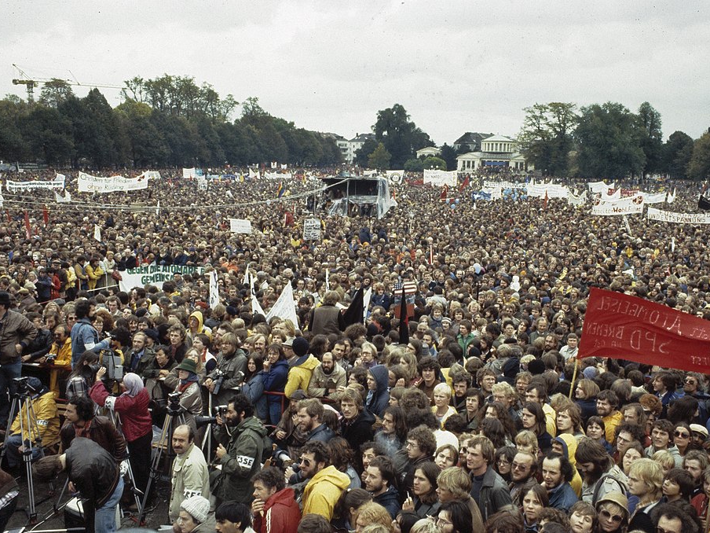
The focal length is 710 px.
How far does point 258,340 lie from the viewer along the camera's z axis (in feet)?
25.2

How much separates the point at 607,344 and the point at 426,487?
11.0 ft

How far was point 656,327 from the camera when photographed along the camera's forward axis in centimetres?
696

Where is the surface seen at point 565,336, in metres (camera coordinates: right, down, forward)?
(3.07, 1.03, 10.24)

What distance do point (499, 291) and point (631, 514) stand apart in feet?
32.4

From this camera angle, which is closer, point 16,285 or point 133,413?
point 133,413

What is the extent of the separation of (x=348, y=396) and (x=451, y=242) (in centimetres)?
2093

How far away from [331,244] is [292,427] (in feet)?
58.5

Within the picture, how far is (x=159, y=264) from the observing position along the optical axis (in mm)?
16608

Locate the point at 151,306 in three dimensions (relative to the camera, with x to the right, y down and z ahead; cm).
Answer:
(-320, 63, 1122)

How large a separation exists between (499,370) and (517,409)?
153 cm

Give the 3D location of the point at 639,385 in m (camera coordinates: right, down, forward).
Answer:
(3.23, 1.35, 7.94)

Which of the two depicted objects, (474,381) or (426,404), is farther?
(474,381)

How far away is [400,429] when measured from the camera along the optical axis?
580cm

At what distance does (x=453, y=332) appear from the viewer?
10660 mm

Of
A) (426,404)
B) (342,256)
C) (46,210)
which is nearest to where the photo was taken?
(426,404)

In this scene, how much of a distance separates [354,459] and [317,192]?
31.6 meters

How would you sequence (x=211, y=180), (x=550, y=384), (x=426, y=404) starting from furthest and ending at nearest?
(x=211, y=180)
(x=550, y=384)
(x=426, y=404)

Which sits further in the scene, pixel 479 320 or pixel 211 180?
pixel 211 180

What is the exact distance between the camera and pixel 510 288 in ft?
48.1

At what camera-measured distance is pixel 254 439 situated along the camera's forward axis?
567 cm

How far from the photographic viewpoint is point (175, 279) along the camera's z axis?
48.0 feet

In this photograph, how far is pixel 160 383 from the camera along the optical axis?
7.43m
